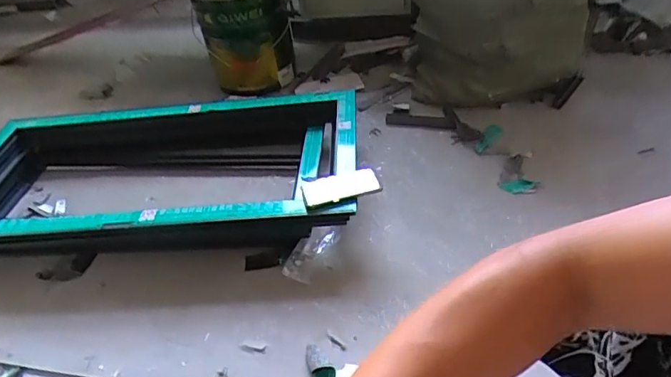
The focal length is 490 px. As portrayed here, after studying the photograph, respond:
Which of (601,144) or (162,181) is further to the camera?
(162,181)

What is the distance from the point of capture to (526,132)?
1268 mm

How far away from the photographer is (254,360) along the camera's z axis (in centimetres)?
91.3

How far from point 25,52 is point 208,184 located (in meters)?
1.276

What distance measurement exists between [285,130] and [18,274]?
717mm

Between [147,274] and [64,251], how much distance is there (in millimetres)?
204

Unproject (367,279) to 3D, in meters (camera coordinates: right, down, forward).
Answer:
(0.067, 0.189, 1.021)

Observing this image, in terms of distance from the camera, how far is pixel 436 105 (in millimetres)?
1423

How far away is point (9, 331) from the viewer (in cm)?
101.4

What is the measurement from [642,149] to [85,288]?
1335 mm

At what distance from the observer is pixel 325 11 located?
1.657 meters

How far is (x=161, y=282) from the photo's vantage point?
3.627 ft

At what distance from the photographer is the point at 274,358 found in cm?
91.5

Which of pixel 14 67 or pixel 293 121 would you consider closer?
pixel 293 121

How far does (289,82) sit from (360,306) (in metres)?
0.950

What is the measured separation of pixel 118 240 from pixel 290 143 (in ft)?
1.727

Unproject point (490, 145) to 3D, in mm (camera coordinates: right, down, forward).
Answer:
(404, -112, 1284)

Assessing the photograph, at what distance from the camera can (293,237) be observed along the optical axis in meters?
1.066

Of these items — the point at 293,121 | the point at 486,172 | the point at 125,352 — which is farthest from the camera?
the point at 293,121

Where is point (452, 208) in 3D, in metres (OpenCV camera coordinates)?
(0.269, 0.045, 1.133)

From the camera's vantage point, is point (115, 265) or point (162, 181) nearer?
point (115, 265)

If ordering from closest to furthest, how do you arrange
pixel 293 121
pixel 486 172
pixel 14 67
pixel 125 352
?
1. pixel 125 352
2. pixel 486 172
3. pixel 293 121
4. pixel 14 67

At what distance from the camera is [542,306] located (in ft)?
1.024
